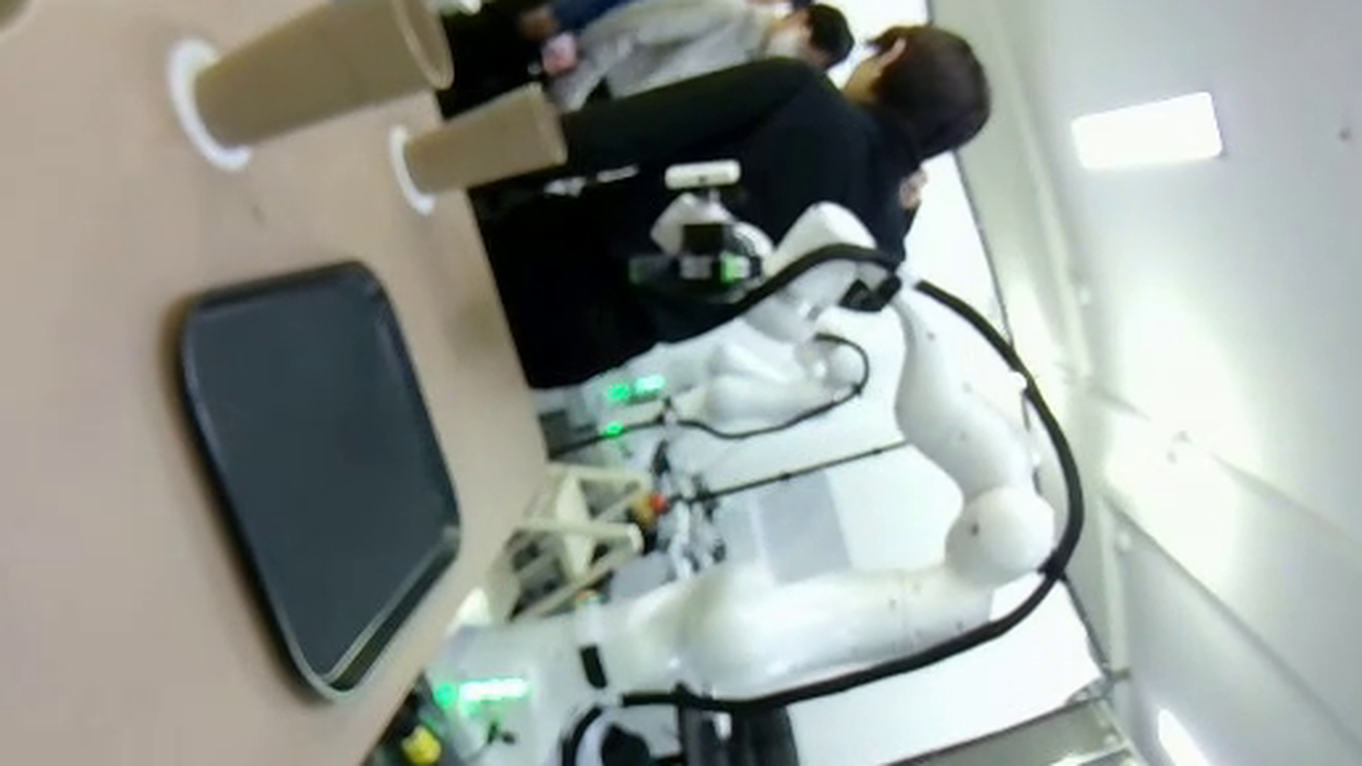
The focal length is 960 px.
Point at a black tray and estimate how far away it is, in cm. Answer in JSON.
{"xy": [307, 408], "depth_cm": 64.4}
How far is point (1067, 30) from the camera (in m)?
2.94
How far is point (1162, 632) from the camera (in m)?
3.54
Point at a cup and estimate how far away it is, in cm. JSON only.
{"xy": [370, 48], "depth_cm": 55.1}
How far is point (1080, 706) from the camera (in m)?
4.16
